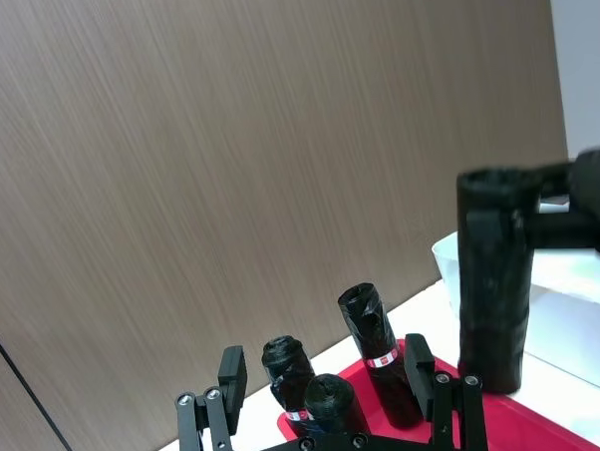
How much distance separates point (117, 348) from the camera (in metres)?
0.490

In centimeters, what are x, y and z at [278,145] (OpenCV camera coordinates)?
(-3.0, -11.2, 54.9)

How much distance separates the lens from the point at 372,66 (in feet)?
1.916

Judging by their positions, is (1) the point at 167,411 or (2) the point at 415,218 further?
(2) the point at 415,218

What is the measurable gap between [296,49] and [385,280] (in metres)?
0.383

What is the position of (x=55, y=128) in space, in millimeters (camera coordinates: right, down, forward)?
(-277, -110, 447)

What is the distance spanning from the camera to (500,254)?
230 millimetres

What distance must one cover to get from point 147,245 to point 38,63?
0.765 ft

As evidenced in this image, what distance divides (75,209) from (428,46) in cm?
55.5

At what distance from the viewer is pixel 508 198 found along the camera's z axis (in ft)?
0.721

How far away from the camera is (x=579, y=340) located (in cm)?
38.5

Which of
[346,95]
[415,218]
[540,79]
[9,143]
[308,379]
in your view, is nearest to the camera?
[308,379]

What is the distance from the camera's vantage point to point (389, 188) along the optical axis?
62.9 cm

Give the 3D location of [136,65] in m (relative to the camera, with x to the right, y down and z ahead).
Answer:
(-0.196, -0.191, 0.470)

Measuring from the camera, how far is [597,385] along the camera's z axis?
39.4 centimetres

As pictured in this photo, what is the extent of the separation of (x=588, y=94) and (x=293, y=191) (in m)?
0.580

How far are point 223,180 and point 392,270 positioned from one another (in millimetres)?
317

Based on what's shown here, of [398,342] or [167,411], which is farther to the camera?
[167,411]

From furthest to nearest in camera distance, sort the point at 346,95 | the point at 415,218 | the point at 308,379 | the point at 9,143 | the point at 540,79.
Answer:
the point at 540,79
the point at 415,218
the point at 346,95
the point at 9,143
the point at 308,379

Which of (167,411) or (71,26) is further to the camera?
(167,411)

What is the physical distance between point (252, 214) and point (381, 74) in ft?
0.945

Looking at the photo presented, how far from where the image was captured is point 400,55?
59.7 cm

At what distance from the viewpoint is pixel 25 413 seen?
0.454 m
